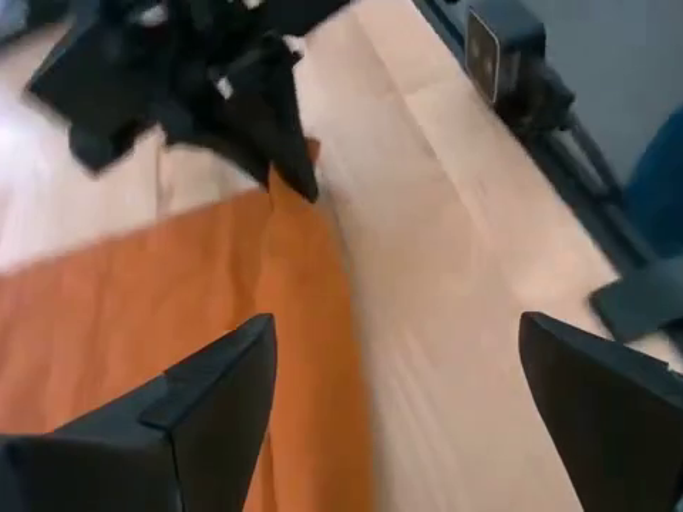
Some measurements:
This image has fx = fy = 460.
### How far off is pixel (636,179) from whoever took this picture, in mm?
Close to 227 millimetres.

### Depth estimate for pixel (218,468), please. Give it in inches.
Pixel (218,468) sits about 2.9 inches away.

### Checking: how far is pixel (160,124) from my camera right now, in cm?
That's 22.5 centimetres.

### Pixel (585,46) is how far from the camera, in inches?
Roughly 11.5 inches.

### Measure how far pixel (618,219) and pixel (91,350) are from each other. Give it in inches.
Straight line: 11.6 inches.

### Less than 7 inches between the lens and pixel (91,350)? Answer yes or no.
no

